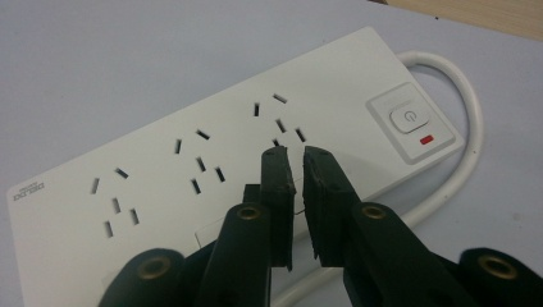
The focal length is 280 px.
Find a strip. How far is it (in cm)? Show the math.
Position in the image: (159, 173)
Edge pixels: (17, 266), (458, 73)
Apparent size = sqrt((458 - 17)^2 + (266 - 73)^2) = 481 px
Physical size ≈ 24.9 cm
Distance from the camera = focal length * physical size / apparent size = 280 * 24.9 / 481 = 14.5 cm
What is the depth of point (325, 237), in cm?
7.6
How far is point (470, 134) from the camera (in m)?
0.155
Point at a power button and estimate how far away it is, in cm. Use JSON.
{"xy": [410, 118], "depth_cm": 13.5}
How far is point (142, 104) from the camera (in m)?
0.179
